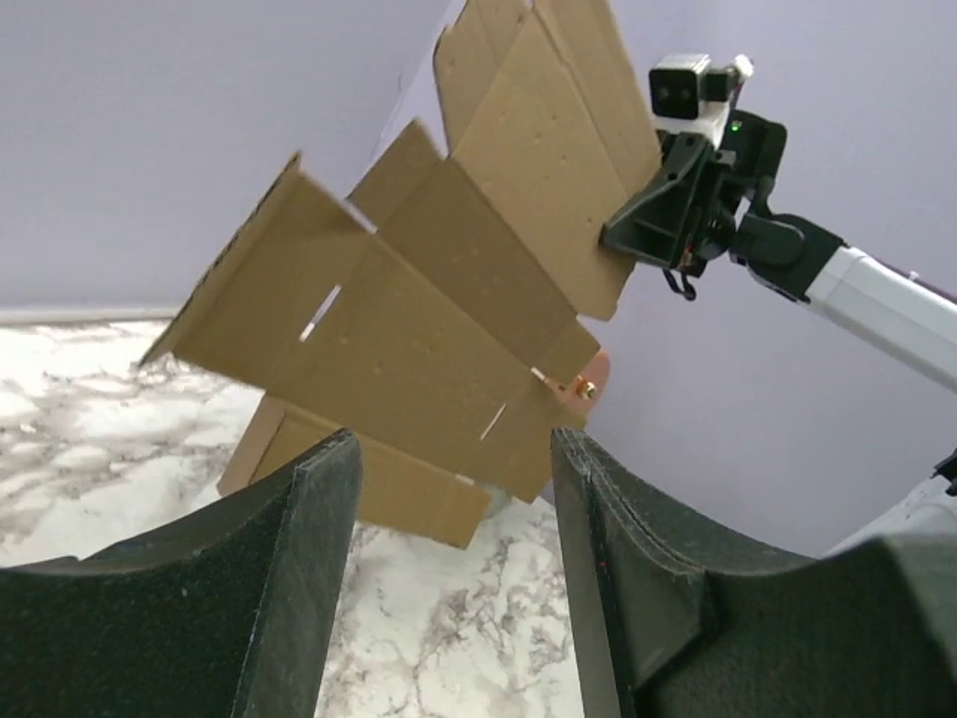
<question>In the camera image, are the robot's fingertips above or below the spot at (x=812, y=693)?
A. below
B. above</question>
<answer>B</answer>
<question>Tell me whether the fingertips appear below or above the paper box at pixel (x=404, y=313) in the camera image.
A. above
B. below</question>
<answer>B</answer>
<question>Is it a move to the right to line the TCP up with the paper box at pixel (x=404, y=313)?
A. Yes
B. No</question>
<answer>B</answer>
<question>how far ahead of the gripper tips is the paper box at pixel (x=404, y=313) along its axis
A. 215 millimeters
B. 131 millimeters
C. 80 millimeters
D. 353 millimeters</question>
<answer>B</answer>
